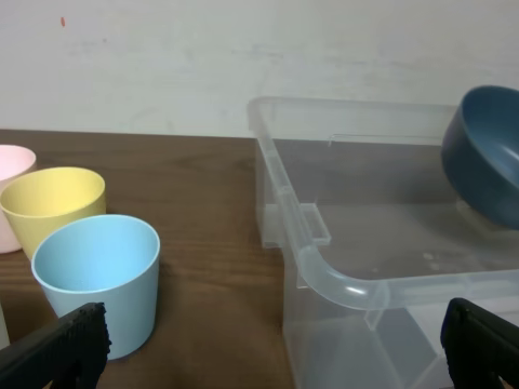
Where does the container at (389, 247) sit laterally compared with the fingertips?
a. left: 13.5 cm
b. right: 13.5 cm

b

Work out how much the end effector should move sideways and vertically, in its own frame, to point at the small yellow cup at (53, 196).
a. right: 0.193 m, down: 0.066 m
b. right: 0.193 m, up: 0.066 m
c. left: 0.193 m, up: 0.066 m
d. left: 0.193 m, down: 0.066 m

d

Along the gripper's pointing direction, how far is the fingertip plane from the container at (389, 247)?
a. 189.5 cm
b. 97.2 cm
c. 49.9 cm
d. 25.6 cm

d

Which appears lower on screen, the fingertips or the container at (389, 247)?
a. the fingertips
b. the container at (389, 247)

a

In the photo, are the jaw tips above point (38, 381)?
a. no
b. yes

b

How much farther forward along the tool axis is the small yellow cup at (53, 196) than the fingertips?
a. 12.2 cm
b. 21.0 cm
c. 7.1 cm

b

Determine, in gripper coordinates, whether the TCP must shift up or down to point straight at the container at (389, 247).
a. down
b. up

a

